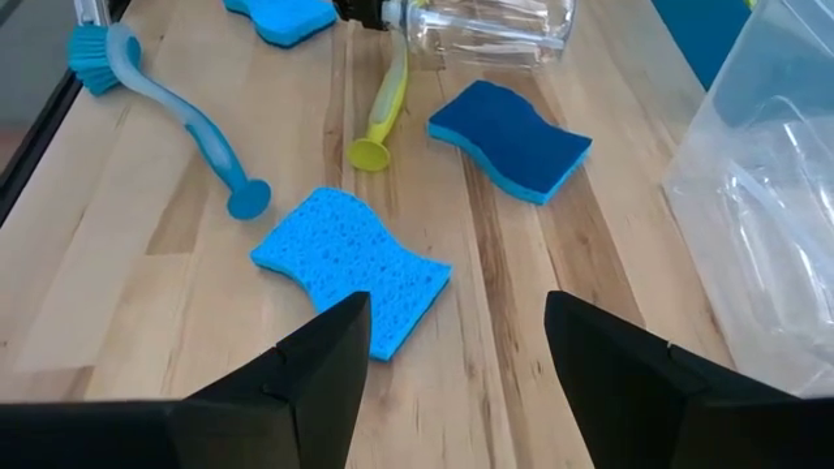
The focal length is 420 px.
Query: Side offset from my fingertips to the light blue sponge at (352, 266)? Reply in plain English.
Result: To be in line with the light blue sponge at (352, 266), the fingertips should slide 2.1 in to the left.
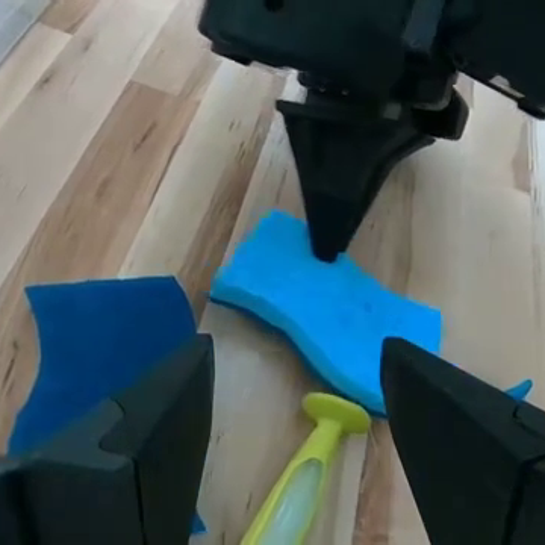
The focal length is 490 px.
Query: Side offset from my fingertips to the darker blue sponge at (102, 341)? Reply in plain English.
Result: To be in line with the darker blue sponge at (102, 341), the fingertips should slide 3.1 in to the left.
